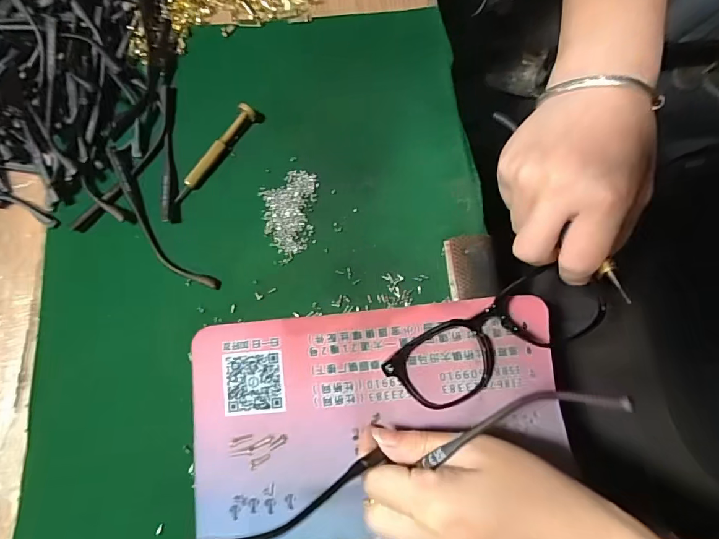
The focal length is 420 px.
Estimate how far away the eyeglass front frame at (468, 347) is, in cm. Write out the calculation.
Opposite edges: (381, 366), (555, 268)
True span across the view ≈ 12.8 cm
Span in the image = sqrt((555 - 381)^2 + (366 - 268)^2) = 200 px
Distance from the camera = focal length * true span / span in the image = 420 * 12.8 / 200 = 26.9 cm
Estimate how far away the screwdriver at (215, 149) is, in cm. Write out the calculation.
Opposite edges: (259, 112), (174, 202)
True span across the view ≈ 9.1 cm
Span in the image = sqrt((259 - 174)^2 + (202 - 112)^2) = 124 px
Distance from the camera = focal length * true span / span in the image = 420 * 9.1 / 124 = 30.8 cm
